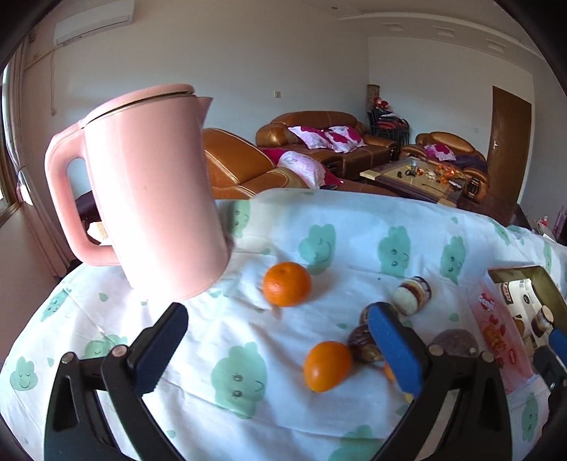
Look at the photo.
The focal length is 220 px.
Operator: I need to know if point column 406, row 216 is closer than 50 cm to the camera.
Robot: yep
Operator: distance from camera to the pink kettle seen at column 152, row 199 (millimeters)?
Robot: 161
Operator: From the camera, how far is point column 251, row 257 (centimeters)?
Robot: 27
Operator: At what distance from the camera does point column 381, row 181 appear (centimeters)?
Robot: 140
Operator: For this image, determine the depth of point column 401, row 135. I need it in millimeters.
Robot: 3120
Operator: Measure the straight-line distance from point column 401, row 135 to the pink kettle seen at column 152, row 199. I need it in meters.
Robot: 4.24
